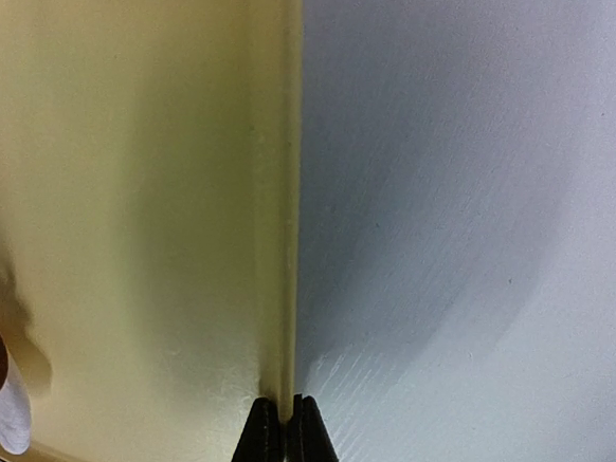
more distant: the point at x=277, y=147 or the point at x=237, y=394 = the point at x=237, y=394
sensor-to-point at x=565, y=172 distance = 9 centimetres
farther from viewpoint the point at x=88, y=358 vs the point at x=224, y=121 = the point at x=88, y=358
the point at x=475, y=165 z-depth = 9 centimetres
